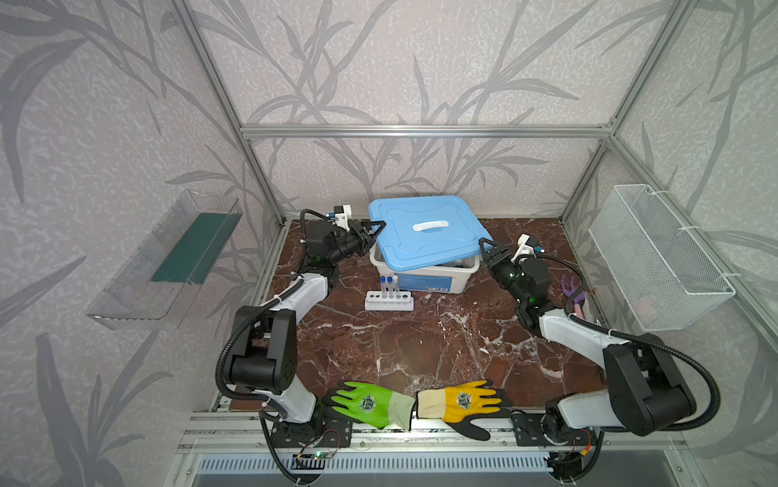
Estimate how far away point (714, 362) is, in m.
0.672
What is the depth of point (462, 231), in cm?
90.4
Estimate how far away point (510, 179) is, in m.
1.154
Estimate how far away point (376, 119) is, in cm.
96.4
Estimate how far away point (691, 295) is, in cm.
60.2
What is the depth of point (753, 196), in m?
0.599
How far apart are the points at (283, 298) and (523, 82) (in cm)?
88.1
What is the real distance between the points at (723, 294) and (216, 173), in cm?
128.3
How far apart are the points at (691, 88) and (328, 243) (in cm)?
95.9
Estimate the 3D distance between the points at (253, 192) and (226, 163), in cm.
17.5
